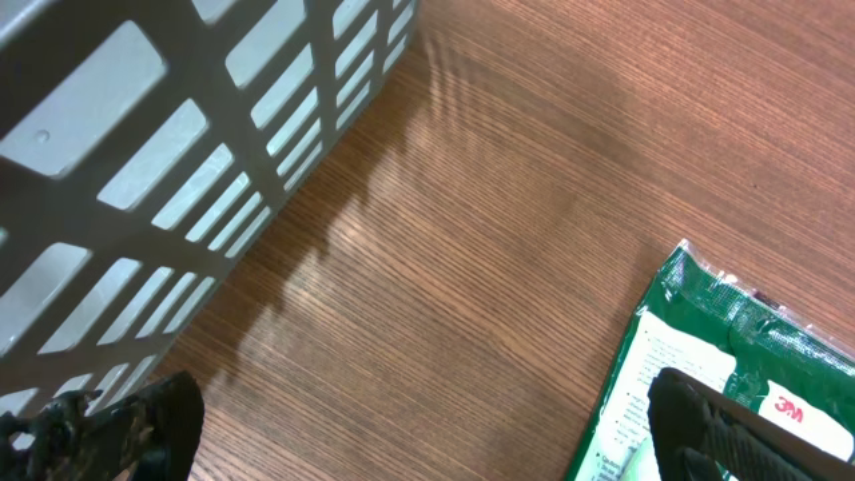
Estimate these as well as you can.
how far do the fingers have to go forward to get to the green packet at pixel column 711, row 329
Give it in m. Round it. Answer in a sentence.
Looking down the gripper's axis, the fingertips are behind the green packet at pixel column 711, row 329 by 0.12 m.
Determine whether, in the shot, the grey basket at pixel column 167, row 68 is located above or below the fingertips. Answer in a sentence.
The grey basket at pixel column 167, row 68 appears above the fingertips in the shot.
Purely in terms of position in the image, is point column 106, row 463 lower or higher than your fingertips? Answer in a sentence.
In the image, point column 106, row 463 appears lower than the fingertips.
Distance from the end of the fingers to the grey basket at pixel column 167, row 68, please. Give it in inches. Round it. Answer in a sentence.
From the end effector fingertips to the grey basket at pixel column 167, row 68 it is 3 in.
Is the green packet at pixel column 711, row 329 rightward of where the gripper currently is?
yes
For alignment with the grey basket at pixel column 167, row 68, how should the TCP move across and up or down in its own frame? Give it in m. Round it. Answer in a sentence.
Aligning the claw with the grey basket at pixel column 167, row 68 in the gripper's own frame takes 0.05 m left and 0.07 m up.
